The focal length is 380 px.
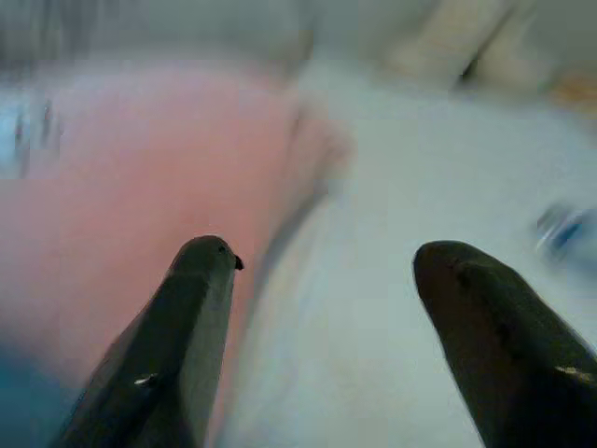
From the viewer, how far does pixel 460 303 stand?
7.9 cm

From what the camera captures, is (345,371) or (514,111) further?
(514,111)

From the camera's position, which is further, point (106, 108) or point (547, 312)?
point (106, 108)

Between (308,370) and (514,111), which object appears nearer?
(308,370)

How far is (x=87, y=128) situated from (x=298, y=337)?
22.1 cm

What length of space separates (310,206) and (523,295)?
39.3 cm

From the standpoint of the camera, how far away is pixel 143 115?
28.8 centimetres

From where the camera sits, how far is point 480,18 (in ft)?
3.266

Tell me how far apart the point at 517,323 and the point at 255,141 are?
10.08 inches

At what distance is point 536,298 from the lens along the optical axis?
0.226ft

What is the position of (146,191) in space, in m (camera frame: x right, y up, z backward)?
(-0.097, 0.018, -0.246)

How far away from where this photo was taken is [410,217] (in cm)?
46.6

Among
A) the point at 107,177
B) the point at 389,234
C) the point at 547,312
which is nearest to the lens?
the point at 547,312

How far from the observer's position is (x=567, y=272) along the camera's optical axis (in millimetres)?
395

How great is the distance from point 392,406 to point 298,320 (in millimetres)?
95

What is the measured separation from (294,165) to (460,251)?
24.8 centimetres

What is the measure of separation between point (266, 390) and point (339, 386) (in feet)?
0.176

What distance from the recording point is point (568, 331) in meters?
0.062

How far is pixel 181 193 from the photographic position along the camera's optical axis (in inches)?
9.86

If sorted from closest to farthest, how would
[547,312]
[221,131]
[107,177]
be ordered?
[547,312] < [107,177] < [221,131]

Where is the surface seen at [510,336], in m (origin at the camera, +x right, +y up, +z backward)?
(0.036, -0.020, -0.064)

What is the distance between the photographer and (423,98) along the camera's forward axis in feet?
3.071

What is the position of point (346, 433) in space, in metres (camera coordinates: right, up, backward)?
(0.034, -0.146, -0.260)
